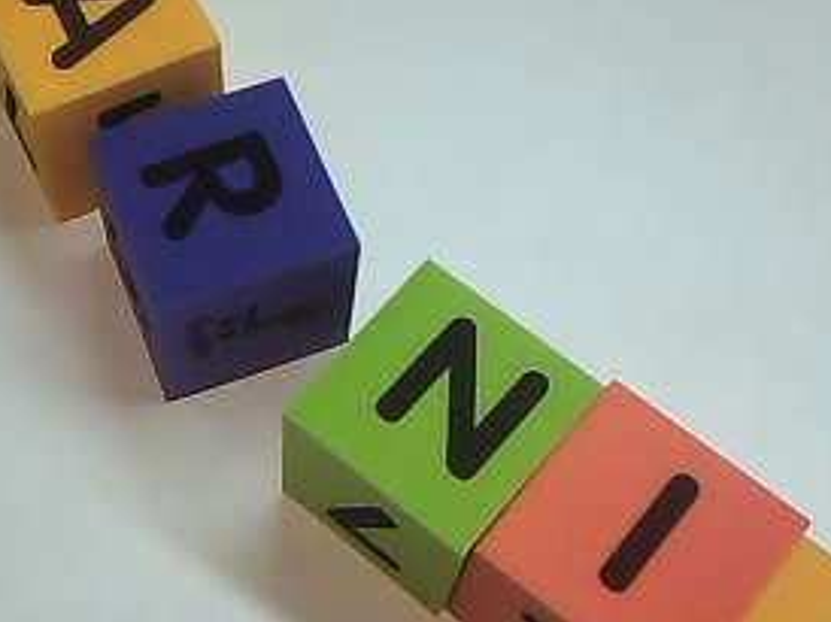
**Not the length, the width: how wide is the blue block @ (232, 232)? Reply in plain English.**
Around 5.2 centimeters, I'd say.

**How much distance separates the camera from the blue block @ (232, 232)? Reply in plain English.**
The depth is 31.5 centimeters.

